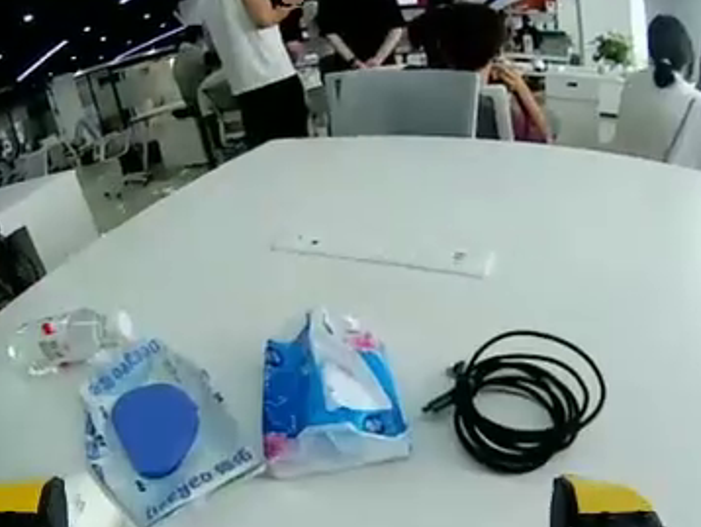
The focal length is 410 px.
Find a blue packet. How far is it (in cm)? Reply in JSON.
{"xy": [331, 398], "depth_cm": 27.6}
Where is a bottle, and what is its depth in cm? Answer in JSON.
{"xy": [65, 339], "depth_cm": 43.8}
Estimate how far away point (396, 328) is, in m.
0.405
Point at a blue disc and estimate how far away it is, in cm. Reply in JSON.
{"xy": [153, 418], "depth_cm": 35.5}
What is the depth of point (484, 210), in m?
0.584
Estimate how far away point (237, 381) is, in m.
0.385
